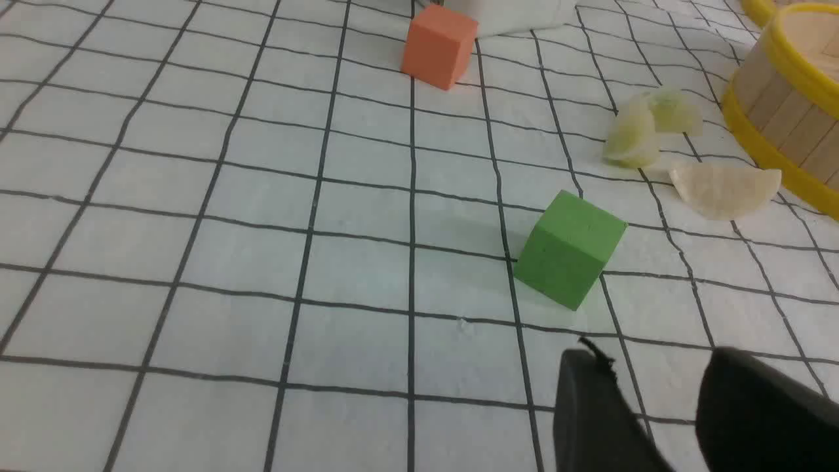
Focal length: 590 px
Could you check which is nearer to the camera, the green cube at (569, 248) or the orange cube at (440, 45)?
The green cube.
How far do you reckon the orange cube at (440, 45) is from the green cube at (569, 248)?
178 mm.
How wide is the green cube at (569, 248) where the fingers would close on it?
35 mm.
